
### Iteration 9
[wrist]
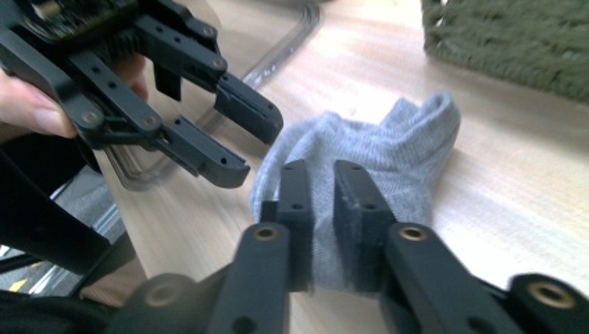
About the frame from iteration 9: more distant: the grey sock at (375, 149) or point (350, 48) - point (350, 48)

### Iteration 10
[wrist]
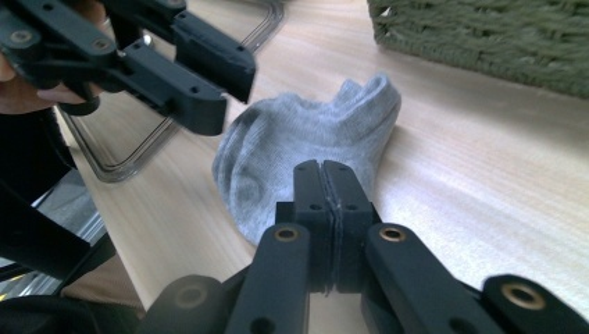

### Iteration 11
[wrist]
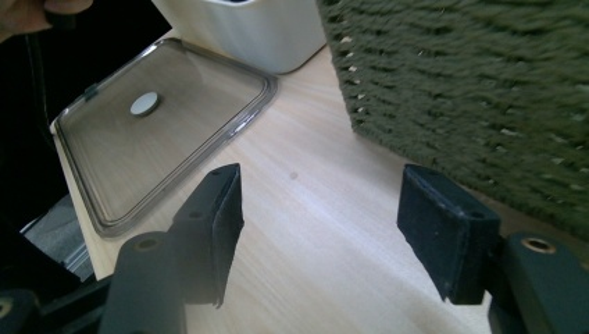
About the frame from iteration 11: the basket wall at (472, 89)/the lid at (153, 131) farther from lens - the lid
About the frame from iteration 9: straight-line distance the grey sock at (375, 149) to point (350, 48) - 0.12 metres

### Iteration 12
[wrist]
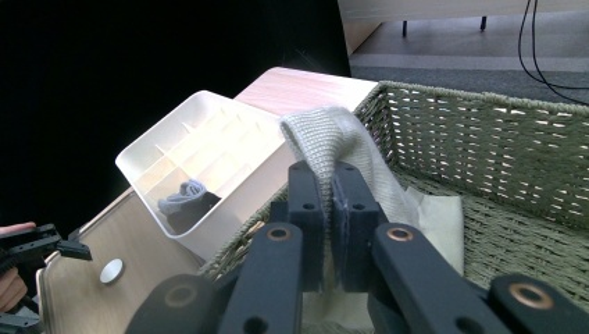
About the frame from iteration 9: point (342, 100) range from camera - 0.18 metres
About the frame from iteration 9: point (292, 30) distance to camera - 0.24 metres
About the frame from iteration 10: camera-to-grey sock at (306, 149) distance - 0.13 metres
